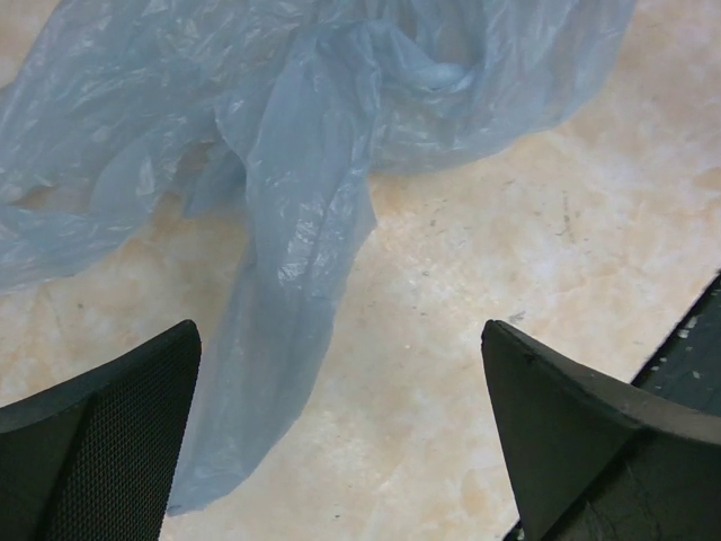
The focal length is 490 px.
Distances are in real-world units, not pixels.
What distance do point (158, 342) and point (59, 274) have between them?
135 mm

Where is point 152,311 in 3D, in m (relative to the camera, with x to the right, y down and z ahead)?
(-0.103, 0.020, 0.237)

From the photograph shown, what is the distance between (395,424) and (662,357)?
171 millimetres

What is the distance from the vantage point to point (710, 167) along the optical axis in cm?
32.2

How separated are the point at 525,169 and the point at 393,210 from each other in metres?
0.086

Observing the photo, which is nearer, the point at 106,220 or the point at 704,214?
the point at 106,220

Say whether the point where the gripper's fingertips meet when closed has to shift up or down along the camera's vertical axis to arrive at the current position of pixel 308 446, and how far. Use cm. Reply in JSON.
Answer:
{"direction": "down", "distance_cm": 7.1}

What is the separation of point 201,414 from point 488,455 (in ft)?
0.511

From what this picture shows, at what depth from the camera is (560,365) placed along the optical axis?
10.7 centimetres

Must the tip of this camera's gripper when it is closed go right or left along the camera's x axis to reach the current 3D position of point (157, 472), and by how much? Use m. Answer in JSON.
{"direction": "left", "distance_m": 0.042}

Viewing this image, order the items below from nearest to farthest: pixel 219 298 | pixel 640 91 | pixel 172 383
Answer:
pixel 172 383 → pixel 219 298 → pixel 640 91

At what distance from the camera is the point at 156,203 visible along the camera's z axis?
23.5 centimetres

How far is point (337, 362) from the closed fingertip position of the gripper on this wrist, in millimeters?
111

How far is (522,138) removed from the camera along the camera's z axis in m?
0.293

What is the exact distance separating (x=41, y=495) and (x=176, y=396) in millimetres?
56

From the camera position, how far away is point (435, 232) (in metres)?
0.275

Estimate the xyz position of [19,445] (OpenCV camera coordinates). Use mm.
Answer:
(-47, 24, 65)

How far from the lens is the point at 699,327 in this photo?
0.307 m

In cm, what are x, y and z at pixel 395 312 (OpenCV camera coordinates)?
(1.9, 2.3, 26.6)

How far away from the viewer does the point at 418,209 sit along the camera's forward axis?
10.78 inches

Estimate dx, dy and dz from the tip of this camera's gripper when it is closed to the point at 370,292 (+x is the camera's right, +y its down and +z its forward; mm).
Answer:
(11, -8, 114)

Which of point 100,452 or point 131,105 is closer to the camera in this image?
point 100,452

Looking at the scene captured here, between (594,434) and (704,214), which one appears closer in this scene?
(594,434)

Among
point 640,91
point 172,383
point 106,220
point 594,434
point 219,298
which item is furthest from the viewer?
point 640,91

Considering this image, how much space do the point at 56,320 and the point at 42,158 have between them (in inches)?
3.02

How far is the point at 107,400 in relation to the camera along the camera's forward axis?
0.089m

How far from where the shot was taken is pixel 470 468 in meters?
0.267
